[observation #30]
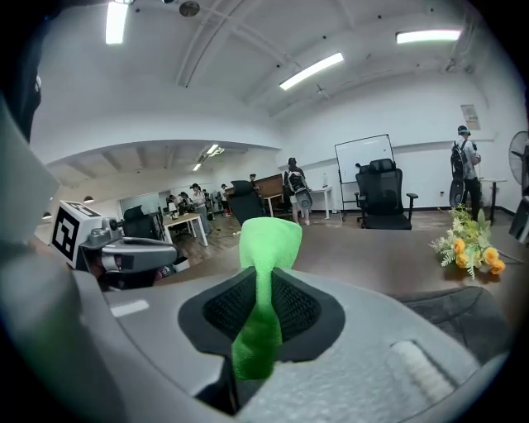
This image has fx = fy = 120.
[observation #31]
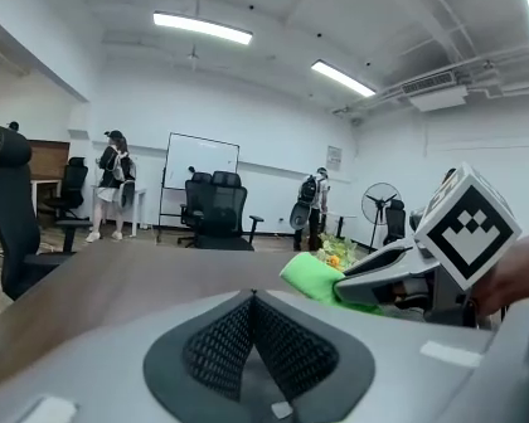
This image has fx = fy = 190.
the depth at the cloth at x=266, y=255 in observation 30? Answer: The depth is 0.11 m.
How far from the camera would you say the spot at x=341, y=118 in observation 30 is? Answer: Approximately 2.34 m.
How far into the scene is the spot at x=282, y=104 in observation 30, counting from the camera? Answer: Maybe 2.83 m.
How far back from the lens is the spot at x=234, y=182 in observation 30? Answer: The spot at x=234, y=182 in observation 30 sits about 1.29 m away.
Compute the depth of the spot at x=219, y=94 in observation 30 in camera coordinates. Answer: It's about 2.09 m away.
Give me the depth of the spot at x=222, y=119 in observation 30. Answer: It's 2.22 m away.
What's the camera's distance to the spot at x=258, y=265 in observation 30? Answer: Around 0.10 m.
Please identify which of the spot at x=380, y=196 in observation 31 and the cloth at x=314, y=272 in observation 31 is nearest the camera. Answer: The cloth at x=314, y=272 in observation 31 is closest.
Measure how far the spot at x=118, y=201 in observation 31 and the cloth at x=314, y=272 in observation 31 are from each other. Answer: Estimated: 2.91 m.
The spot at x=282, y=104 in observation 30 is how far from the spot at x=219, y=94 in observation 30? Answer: 1.68 m
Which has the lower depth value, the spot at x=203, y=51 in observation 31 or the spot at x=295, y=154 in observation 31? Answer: The spot at x=203, y=51 in observation 31 is nearer the lens.
